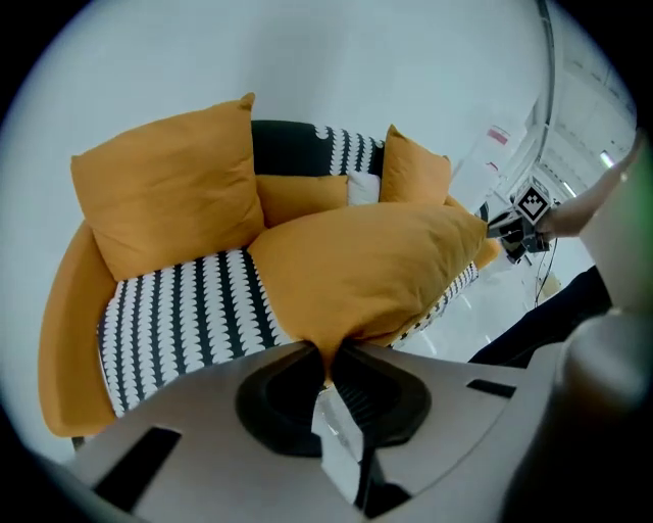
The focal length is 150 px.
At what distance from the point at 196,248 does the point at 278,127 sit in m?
0.426

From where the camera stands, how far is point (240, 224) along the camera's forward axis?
0.347m

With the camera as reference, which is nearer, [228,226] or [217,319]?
[217,319]

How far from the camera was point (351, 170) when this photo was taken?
551 mm

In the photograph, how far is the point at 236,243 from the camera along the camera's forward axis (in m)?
0.376

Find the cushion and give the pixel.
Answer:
(367, 271)

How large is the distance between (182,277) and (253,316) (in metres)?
0.225

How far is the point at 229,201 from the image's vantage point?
0.997 ft

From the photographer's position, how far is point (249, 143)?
28.0cm

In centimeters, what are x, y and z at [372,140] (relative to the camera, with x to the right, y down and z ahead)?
(20.1, -50.8, 52.7)

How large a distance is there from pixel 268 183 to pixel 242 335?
40.2 cm

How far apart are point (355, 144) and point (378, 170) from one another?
0.527 feet

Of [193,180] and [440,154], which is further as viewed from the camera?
[440,154]

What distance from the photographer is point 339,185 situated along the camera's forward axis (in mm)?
519

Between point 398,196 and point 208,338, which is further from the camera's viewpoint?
point 398,196

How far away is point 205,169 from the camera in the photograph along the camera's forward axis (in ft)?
0.782

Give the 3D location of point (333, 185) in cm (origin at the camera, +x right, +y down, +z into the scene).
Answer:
(3.0, -27.1, 50.6)

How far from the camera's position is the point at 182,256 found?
0.317 meters
